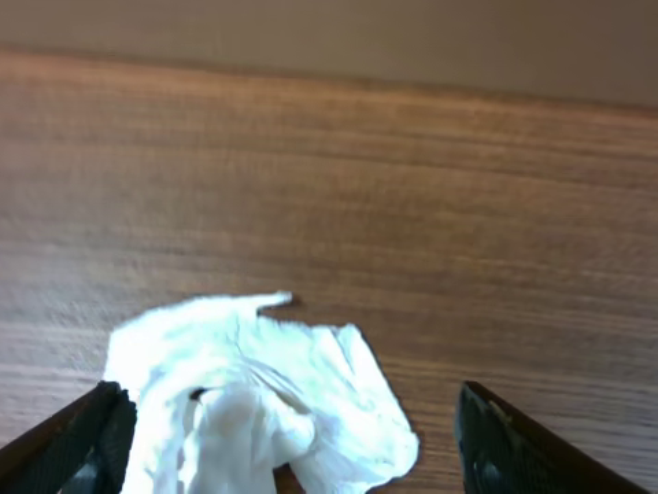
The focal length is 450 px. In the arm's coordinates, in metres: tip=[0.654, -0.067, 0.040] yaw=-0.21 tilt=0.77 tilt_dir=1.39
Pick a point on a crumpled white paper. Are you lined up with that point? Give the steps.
Crumpled white paper: pixel (265, 391)
Spot straight below the gripper: (294, 401)
Offset right in the picture ≈ -0.009 m
Offset up in the picture ≈ 0.003 m
Picture right, in the arm's axes = (cos(yaw), sin(yaw)) = (cos(-0.21), sin(-0.21)) = (0.978, -0.208)
Picture up, in the arm's axes = (-sin(yaw), cos(yaw)) = (0.208, 0.978)
Move = offset right · picture right + offset up · picture up = -0.009 · (0.978, -0.208) + 0.003 · (0.208, 0.978) = (-0.008, 0.005) m
New position = tip + move = (0.654, -0.067) + (-0.008, 0.005) = (0.646, -0.062) m
Distance to move = √((-0.008)² + 0.005²) = 0.009 m
Lined up (within 0.02 m)? 0.009 < 0.02, so yes
